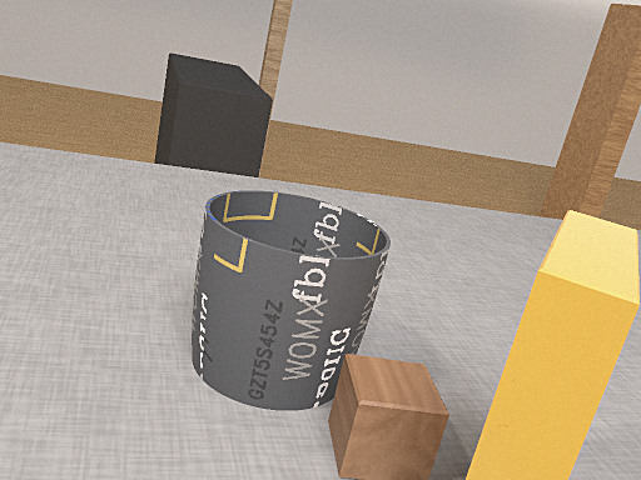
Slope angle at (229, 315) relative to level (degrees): 87 deg
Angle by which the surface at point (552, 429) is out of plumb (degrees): 0 deg
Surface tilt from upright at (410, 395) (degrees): 90 deg
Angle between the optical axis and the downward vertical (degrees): 71 deg
